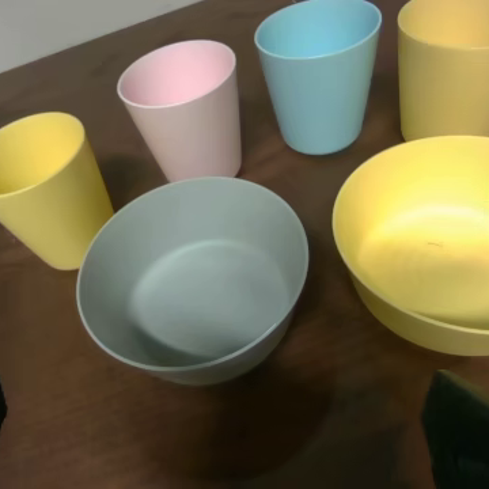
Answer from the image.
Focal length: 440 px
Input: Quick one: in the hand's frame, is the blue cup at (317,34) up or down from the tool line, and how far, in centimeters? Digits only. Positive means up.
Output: 7.6
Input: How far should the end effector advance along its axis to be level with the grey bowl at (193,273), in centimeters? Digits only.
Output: 16.9
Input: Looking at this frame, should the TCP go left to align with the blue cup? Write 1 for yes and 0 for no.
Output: 0
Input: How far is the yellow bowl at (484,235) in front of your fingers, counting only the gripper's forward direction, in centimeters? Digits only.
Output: 15.2
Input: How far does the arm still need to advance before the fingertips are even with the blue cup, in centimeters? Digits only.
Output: 26.1
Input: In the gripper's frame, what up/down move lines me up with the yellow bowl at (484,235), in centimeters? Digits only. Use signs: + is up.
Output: -2.6
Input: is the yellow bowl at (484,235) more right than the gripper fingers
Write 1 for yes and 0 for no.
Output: 1
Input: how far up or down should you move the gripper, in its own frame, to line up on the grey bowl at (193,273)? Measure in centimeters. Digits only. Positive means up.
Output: -6.0
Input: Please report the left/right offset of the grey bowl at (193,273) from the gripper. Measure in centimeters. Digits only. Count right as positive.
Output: -0.9
